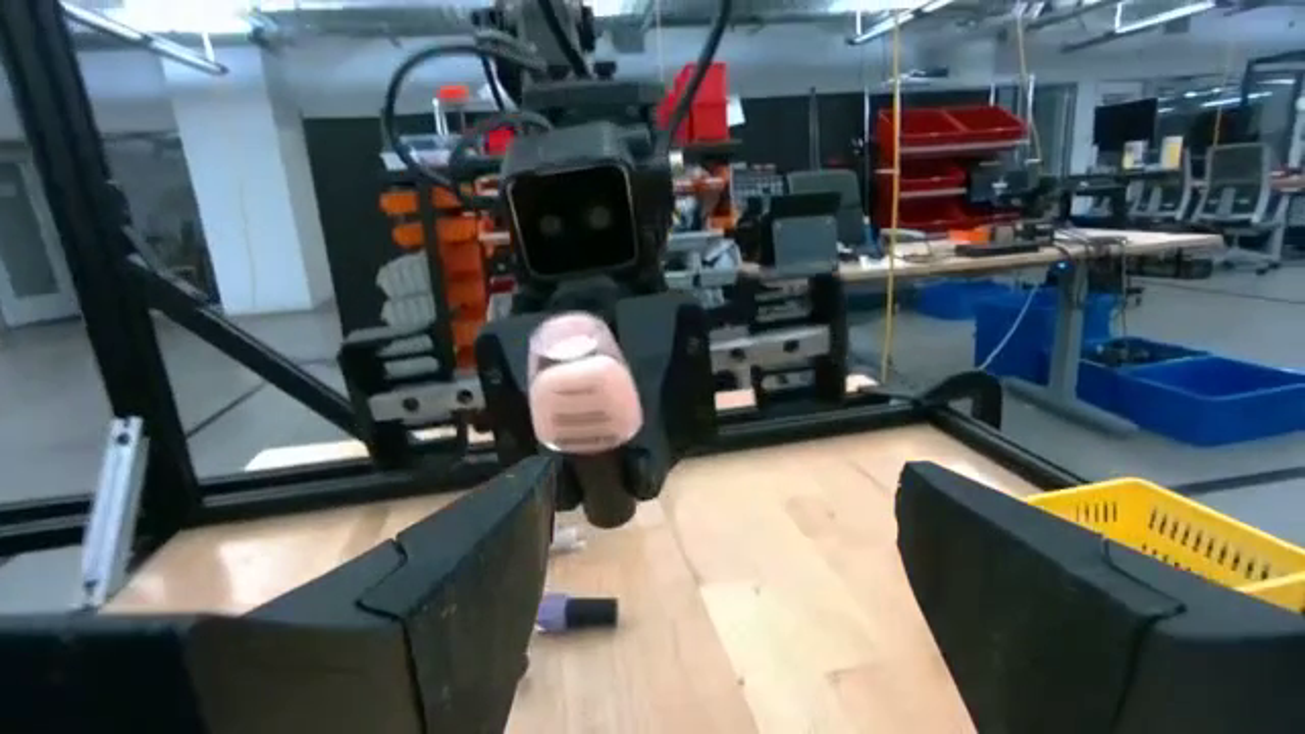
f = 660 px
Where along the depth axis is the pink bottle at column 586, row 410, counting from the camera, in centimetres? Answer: Approximately 15.0 centimetres.
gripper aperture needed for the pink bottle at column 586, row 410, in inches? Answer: Approximately 1.0 inches.
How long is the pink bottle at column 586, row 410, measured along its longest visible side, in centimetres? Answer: Around 3.5 centimetres long.
